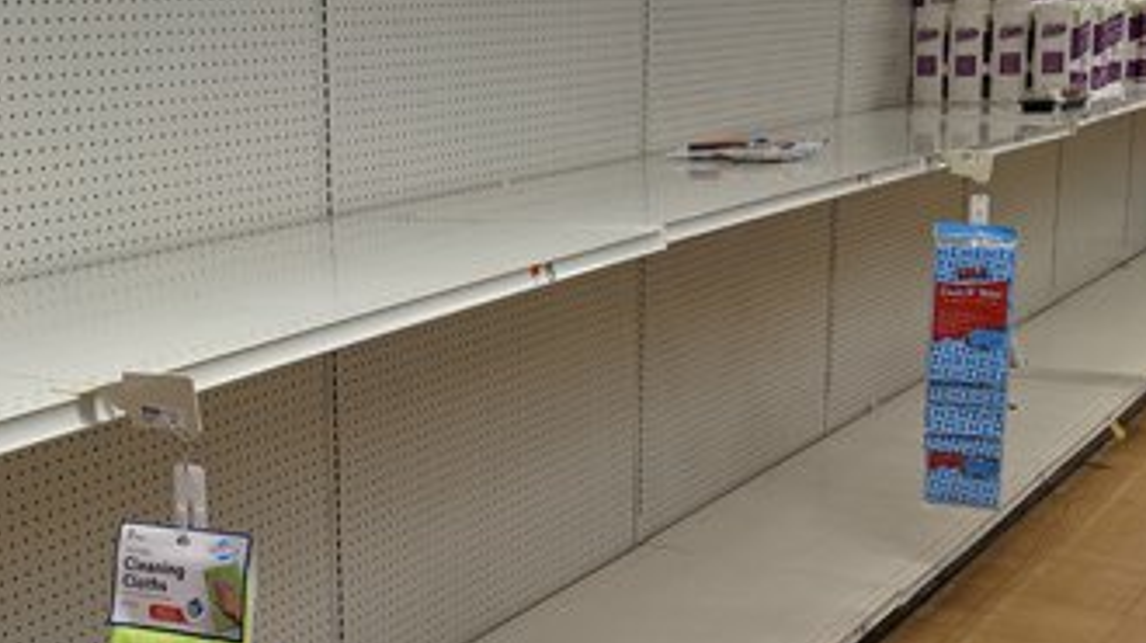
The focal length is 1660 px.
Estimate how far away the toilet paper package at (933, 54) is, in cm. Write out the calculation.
Edges: (931, 5), (929, 104)
True size ≈ 27.2 cm
Size in pixels = sqrt((931 - 929)^2 + (104 - 5)^2) = 99 px
Depth = focal length * true size / size in pixels = 1660 * 27.2 / 99 = 456.1 cm
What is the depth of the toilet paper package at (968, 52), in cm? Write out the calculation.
Edges: (969, 11), (965, 104)
True size ≈ 25.1 cm
Size in pixels = sqrt((969 - 965)^2 + (104 - 11)^2) = 93 px
Depth = focal length * true size / size in pixels = 1660 * 25.1 / 93 = 448.0 cm
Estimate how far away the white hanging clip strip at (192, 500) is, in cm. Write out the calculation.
Edges: (190, 461), (190, 529)
True size ≈ 6.0 cm
Size in pixels = 529 - 461 = 68 px
Depth = focal length * true size / size in pixels = 1660 * 6.0 / 68 = 146.5 cm
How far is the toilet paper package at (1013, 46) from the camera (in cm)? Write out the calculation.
Edges: (1013, 7), (1006, 103)
True size ≈ 25.5 cm
Size in pixels = sqrt((1013 - 1006)^2 + (103 - 7)^2) = 96 px
Depth = focal length * true size / size in pixels = 1660 * 25.5 / 96 = 440.9 cm
